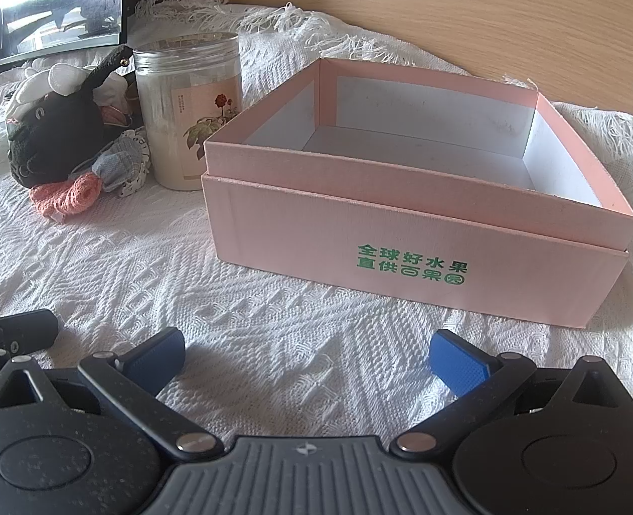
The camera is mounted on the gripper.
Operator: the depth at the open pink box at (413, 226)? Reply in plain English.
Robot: I'd say 14.0 cm.
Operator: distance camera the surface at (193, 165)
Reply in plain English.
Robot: Looks like 23.0 cm.
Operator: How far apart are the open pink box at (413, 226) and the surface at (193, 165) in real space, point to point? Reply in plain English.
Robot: Best guess: 15.6 cm.
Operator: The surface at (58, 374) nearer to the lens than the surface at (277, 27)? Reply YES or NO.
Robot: YES
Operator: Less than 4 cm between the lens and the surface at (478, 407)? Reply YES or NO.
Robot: NO
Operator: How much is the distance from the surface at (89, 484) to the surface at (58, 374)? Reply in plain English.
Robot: It comes to 4.3 cm.
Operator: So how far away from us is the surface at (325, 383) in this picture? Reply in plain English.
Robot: 13.5 cm from the camera.
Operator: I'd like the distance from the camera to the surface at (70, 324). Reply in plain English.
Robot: 14.8 cm, roughly.
